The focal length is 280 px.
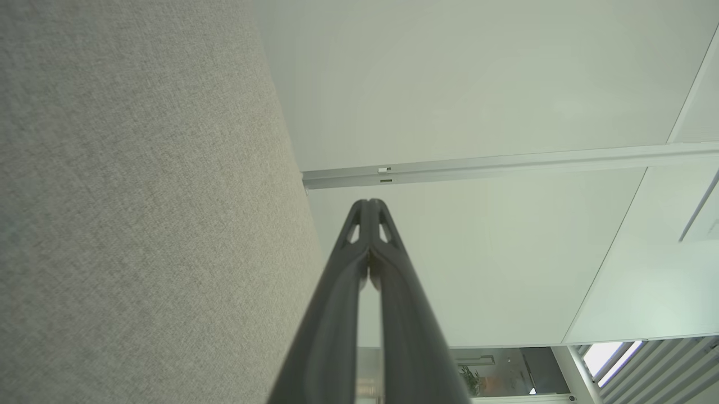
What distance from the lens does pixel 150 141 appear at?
157 mm

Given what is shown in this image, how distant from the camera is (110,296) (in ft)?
0.419

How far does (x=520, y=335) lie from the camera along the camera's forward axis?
3.359 feet

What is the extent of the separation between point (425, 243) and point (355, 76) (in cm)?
52.2

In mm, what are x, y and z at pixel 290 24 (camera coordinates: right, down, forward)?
(-146, -361, 570)

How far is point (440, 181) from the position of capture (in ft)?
2.419

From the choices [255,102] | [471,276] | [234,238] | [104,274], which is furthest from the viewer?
[471,276]

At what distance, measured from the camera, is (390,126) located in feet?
2.231

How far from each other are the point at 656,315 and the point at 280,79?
4.793 feet

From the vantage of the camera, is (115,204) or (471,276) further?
(471,276)

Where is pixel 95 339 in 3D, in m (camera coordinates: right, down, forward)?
(-0.122, 0.067, 0.119)

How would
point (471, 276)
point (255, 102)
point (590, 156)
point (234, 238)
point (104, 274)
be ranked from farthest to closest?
point (471, 276) > point (590, 156) > point (255, 102) > point (234, 238) > point (104, 274)

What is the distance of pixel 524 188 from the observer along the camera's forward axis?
0.721 metres

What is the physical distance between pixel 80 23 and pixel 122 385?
0.585 ft

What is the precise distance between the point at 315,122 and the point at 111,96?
58.4 centimetres

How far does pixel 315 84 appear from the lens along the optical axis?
64.2 centimetres

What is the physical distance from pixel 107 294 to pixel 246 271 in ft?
0.399

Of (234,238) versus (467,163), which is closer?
(234,238)

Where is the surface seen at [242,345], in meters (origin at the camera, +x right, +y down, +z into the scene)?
(-0.099, 0.128, 0.228)

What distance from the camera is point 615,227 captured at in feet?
2.446

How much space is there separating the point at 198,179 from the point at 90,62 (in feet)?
0.292

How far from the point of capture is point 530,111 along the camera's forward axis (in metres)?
0.601

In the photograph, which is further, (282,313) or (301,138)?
(301,138)
